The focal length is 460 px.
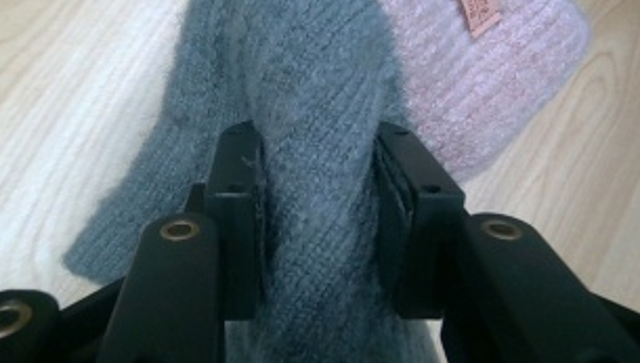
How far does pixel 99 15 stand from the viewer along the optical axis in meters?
0.19

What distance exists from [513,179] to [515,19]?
0.393 feet

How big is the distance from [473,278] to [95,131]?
164 millimetres

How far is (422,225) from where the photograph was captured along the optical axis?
0.237ft

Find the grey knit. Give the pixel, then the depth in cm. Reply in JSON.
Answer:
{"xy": [315, 179], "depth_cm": 8.0}

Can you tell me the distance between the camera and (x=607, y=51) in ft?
0.72

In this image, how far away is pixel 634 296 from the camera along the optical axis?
204mm

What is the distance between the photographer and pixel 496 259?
70 mm

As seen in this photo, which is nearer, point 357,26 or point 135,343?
point 135,343

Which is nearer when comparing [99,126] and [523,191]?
[99,126]

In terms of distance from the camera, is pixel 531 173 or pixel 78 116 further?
pixel 531 173

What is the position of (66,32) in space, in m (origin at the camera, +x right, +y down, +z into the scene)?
(-0.109, -0.064, 0.185)

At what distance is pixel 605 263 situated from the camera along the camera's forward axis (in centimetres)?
20.4

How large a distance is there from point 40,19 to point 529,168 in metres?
0.22

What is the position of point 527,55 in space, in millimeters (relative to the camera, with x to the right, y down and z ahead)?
(43, -26, 98)

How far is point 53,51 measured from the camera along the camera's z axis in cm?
18.3

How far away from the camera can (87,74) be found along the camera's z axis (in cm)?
18.4

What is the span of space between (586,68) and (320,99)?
186mm
